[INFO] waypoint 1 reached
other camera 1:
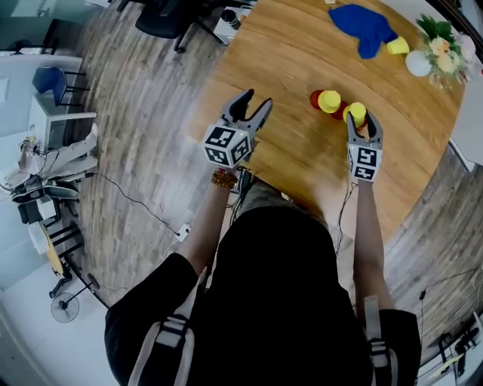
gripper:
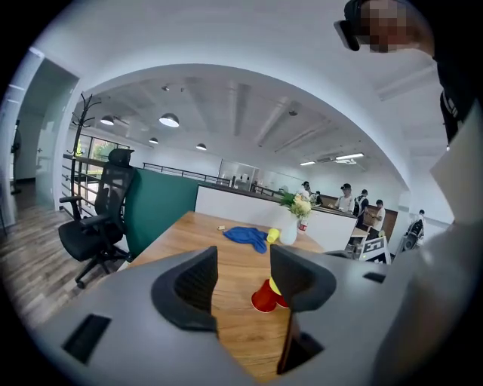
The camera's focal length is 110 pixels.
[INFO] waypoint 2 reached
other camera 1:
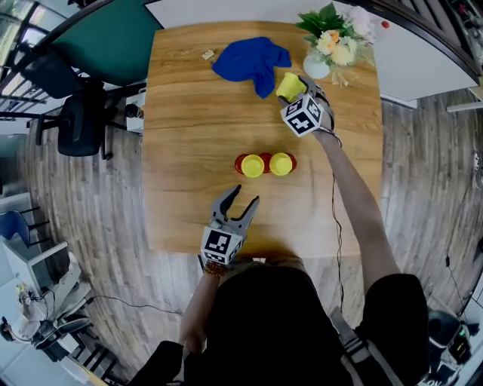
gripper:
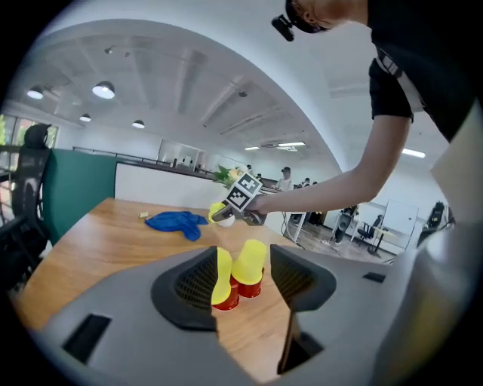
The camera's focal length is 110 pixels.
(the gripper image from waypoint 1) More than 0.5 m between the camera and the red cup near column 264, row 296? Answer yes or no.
No
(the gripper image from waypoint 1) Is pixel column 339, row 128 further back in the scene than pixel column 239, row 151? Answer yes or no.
No
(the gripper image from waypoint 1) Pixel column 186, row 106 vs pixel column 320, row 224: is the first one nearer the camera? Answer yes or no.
No
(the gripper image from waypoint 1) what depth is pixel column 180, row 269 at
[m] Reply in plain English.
Pixel column 180, row 269 has a depth from the camera of 0.06 m.
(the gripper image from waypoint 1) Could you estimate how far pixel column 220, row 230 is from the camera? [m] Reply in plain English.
The photo places pixel column 220, row 230 at a depth of 0.65 m.
